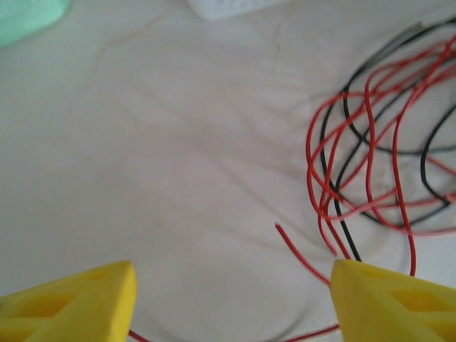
Prompt: If every pixel's x were replaced by width minus x, which side would the mint-green block seen at [23, 17] land on, left or right?
Response: Right

Prompt: Suppose the mint-green block seen at [23, 17] gets bumped leftward in the photo. Does that move it toward the centre?
Response: No

